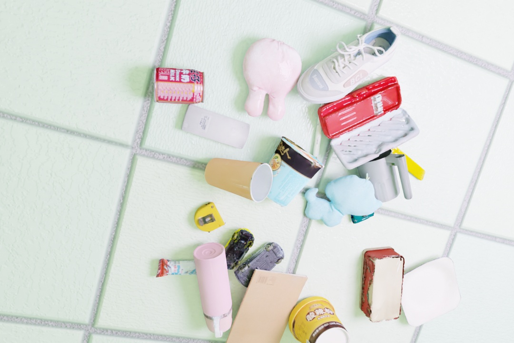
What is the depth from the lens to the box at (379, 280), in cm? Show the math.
Edge pixels: (383, 247), (379, 321)
Actual span across the view: about 18.0 cm
Span in pixels = sqrt((383 - 379)^2 + (321 - 247)^2) = 74 px
Focal length: about 440 px
Depth = focal length * actual span / span in pixels = 440 * 18.0 / 74 = 107.0 cm
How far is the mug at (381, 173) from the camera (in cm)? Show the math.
Edge pixels: (358, 175), (409, 175)
Actual span across the view: about 11.2 cm
Span in pixels = 409 - 358 = 51 px
Depth = focal length * actual span / span in pixels = 440 * 11.2 / 51 = 96.6 cm
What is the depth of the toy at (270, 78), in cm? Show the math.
Edge pixels: (272, 38), (272, 119)
Actual span across the view: about 16.4 cm
Span in pixels = 119 - 38 = 81 px
Depth = focal length * actual span / span in pixels = 440 * 16.4 / 81 = 89.1 cm
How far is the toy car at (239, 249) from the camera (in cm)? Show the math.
Edge pixels: (252, 234), (227, 268)
Actual span across the view: about 9.4 cm
Span in pixels = sqrt((252 - 227)^2 + (268 - 234)^2) = 42 px
Depth = focal length * actual span / span in pixels = 440 * 9.4 / 42 = 98.5 cm
